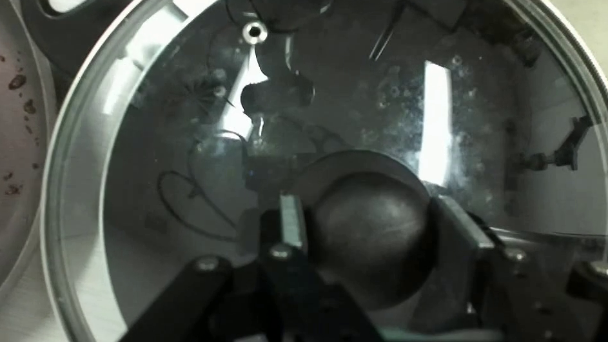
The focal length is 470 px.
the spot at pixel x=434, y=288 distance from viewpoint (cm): 16.8
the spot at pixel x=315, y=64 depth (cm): 21.0
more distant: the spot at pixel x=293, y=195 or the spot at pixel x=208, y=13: spot at pixel x=208, y=13
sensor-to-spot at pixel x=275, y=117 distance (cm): 21.4
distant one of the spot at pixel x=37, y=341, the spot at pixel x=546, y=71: spot at pixel x=37, y=341
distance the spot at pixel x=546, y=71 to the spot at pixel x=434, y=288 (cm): 11.6
